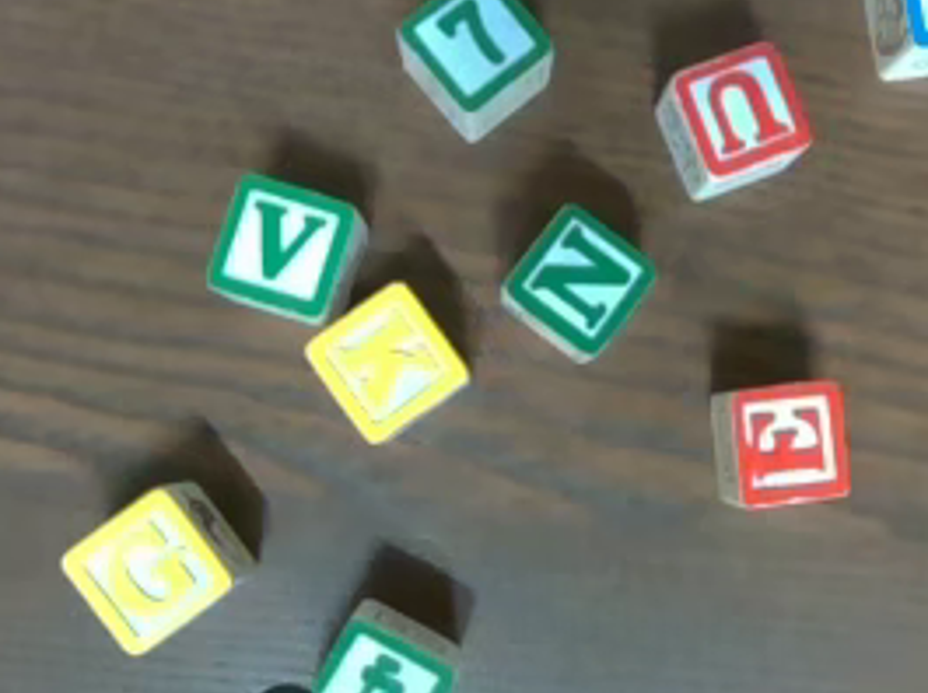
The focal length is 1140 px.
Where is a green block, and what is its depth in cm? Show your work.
Position in the image: (583, 278)
Edge pixels: (541, 335), (617, 234)
Apparent size = sqrt((617 - 541)**2 + (335 - 234)**2) = 126 px
Physical size ~ 3.2 cm
Distance from the camera = focal length * physical size / apparent size = 1140 * 3.2 / 126 = 29.0 cm
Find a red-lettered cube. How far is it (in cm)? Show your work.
Position in the image: (733, 117)
Edge pixels: (707, 60), (757, 180)
Apparent size = sqrt((757 - 707)**2 + (180 - 60)**2) = 130 px
Physical size ~ 3.4 cm
Distance from the camera = focal length * physical size / apparent size = 1140 * 3.4 / 130 = 29.8 cm
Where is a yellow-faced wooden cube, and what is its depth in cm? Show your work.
Position in the image: (162, 558)
Edge pixels: (120, 512), (195, 613)
Apparent size = sqrt((195 - 120)**2 + (613 - 512)**2) = 126 px
Physical size ~ 3.0 cm
Distance from the camera = focal length * physical size / apparent size = 1140 * 3.0 / 126 = 27.1 cm
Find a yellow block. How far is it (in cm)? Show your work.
Position in the image: (383, 355)
Edge pixels: (336, 401), (435, 328)
Apparent size = sqrt((435 - 336)**2 + (401 - 328)**2) = 123 px
Physical size ~ 3.0 cm
Distance from the camera = focal length * physical size / apparent size = 1140 * 3.0 / 123 = 27.8 cm
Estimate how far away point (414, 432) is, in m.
0.31
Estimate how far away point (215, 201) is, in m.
0.31
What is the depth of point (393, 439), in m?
0.31
